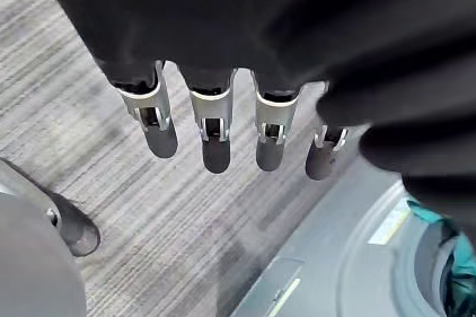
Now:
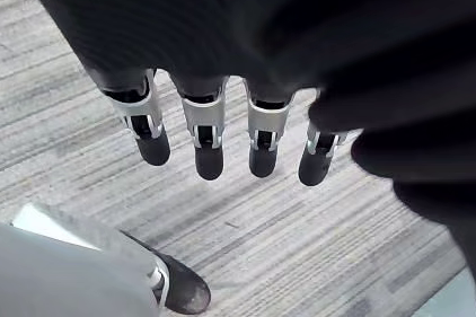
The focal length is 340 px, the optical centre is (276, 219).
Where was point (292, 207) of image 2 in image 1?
[138, 173]
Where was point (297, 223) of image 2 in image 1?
[148, 189]
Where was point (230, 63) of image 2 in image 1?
on the gripper
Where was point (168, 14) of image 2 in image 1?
on the gripper
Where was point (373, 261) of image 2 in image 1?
[240, 204]
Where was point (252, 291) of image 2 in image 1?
[114, 268]
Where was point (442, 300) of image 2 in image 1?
[304, 230]
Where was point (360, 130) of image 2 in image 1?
on the gripper
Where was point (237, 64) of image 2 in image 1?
on the gripper
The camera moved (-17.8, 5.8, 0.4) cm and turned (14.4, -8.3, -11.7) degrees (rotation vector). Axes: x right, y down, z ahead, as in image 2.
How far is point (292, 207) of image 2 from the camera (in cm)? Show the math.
Match in image 1: (138, 173)
Lens distortion: small
Without the rotation = (138, 173) rotated by (-14.4, 8.3, 11.7) degrees = (196, 238)
Shift in x = 196 − 292 = -96 px
Pixels from centre = 196 − 276 = -80 px
Depth = (focal length × move right − pixels from centre × move ahead) ÷ shift = (340 × (-17.8) − (-80) × 0.4) ÷ (-96) = (-6052 − (-32)) ÷ (-96) = -6020 ÷ (-96) = 62.7 cm
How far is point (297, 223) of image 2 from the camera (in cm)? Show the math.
Match in image 1: (148, 189)
Lens distortion: small
Without the rotation = (148, 189) rotated by (-14.4, 8.3, 11.7) degrees = (201, 254)
Shift in x = 201 − 297 = -96 px
Pixels from centre = 201 − 276 = -75 px
Depth = (focal length × move right − pixels from centre × move ahead) ÷ shift = (340 × (-17.8) − (-75) × 0.4) ÷ (-96) = (-6052 − (-30)) ÷ (-96) = -6022 ÷ (-96) = 62.7 cm
